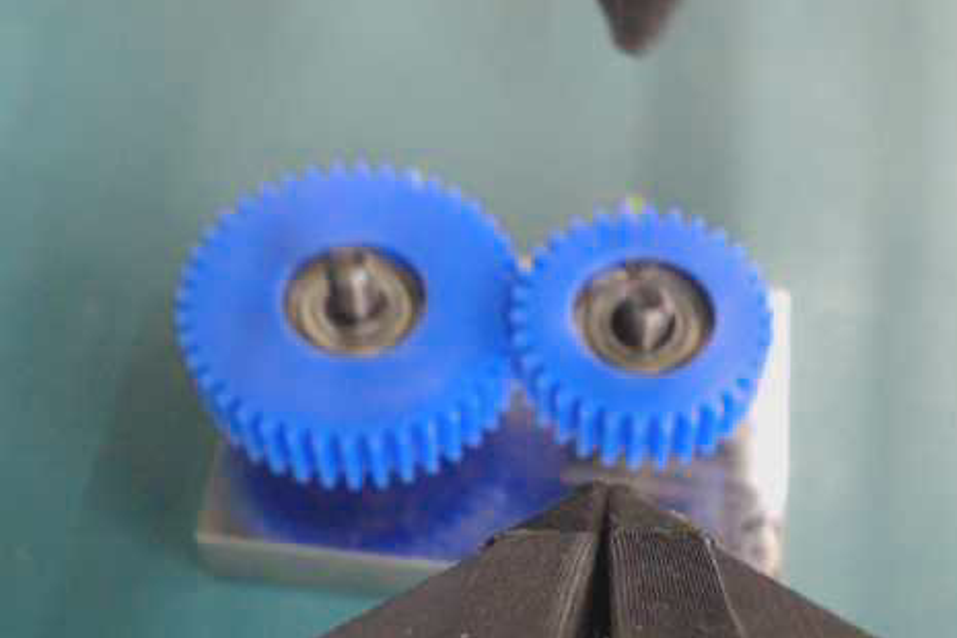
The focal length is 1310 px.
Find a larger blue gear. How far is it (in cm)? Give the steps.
Pixel: (322, 416)
Edge pixels: (178, 327), (505, 327)
Size in the image = 505 - 178 = 327 px
True size ~ 7.6 cm
Distance = focal length * true size / size in the image = 1310 * 7.6 / 327 = 30.4 cm
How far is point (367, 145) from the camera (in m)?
0.411
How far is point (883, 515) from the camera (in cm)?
36.4
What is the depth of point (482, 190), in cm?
40.6
